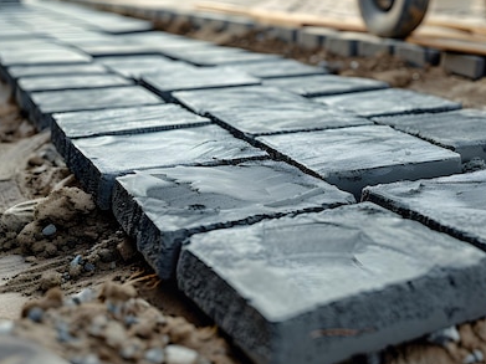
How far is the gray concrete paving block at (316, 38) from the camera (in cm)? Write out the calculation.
Opposite edges: (298, 30), (337, 33)
Actual size ~ 25.5 cm
Size in the image = sqrt((337 - 298)**2 + (33 - 30)**2) = 39 px
Focal length ~ 760 px
Depth = focal length * actual size / size in the image = 760 * 25.5 / 39 = 496.9 cm
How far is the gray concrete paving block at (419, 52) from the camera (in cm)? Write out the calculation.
Opposite edges: (393, 49), (439, 61)
Actual size ~ 25.7 cm
Size in the image = sqrt((439 - 393)**2 + (61 - 49)**2) = 48 px
Depth = focal length * actual size / size in the image = 760 * 25.7 / 48 = 406.9 cm
